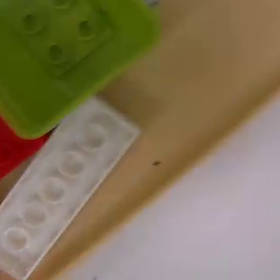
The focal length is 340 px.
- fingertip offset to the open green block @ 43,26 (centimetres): 4.7 left, then 4.1 up, then 7.2 forward
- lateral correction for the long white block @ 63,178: left
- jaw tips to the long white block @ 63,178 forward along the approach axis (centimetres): 6.1
